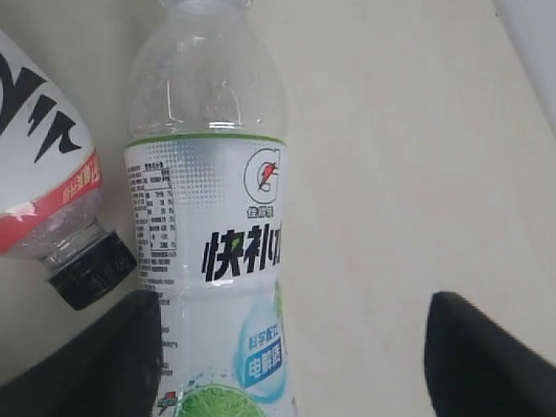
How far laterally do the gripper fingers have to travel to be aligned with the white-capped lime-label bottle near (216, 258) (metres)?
left: 0.03 metres
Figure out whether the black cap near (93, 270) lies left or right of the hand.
left
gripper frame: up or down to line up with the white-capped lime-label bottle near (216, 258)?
down
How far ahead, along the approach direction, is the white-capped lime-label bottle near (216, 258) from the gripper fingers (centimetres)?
7 centimetres
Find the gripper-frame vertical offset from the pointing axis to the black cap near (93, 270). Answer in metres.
down: 0.03 metres
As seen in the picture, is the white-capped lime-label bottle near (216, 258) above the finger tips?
yes
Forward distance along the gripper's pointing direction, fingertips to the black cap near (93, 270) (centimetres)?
8 centimetres
